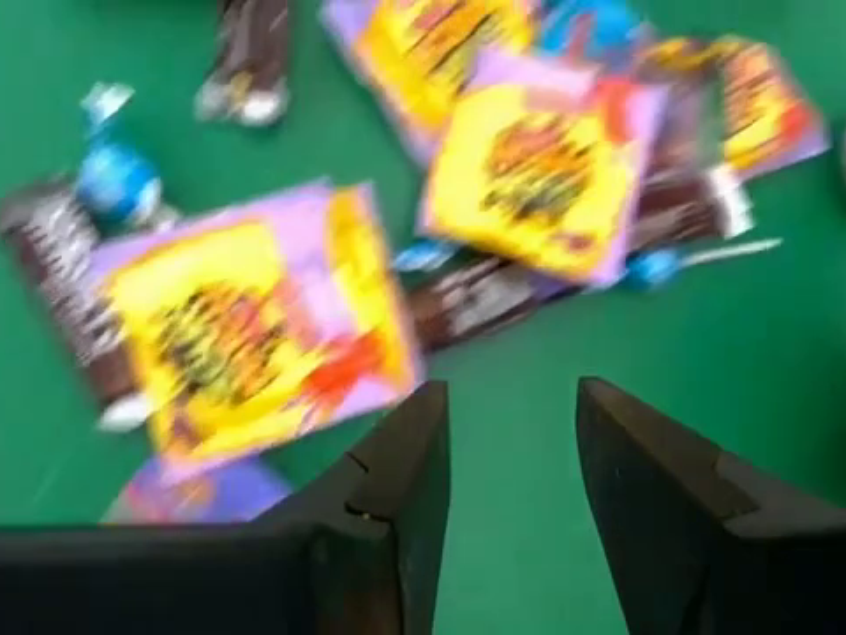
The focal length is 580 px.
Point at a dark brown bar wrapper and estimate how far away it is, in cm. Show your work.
Position in the image: (43, 223)
Endpoints: (23, 188), (143, 418)
Span in pixels = √((143 − 23)² + (418 − 188)²) = 259 px
Actual span ≈ 8.6 cm
Depth = focal length × actual span ÷ span in pixels = 580 × 8.6 ÷ 259 = 19.3 cm
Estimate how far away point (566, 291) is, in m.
0.226
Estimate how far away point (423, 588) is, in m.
0.075
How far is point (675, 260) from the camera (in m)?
0.228
